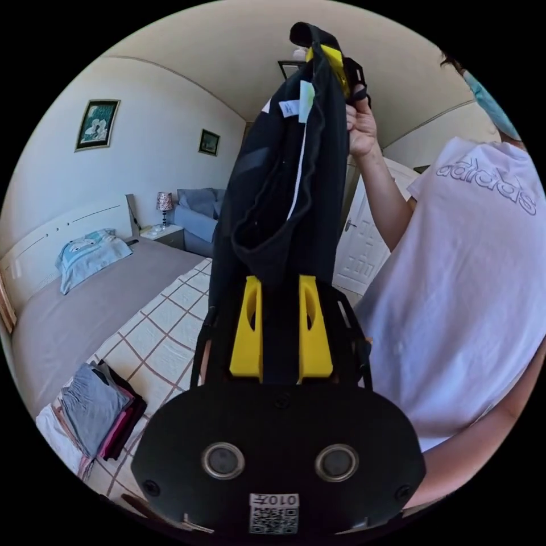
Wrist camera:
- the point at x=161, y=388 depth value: 418 mm
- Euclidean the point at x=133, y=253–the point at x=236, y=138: 3541 mm
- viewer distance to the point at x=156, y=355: 520 mm
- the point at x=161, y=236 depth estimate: 1686 mm
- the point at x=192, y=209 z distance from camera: 2124 mm
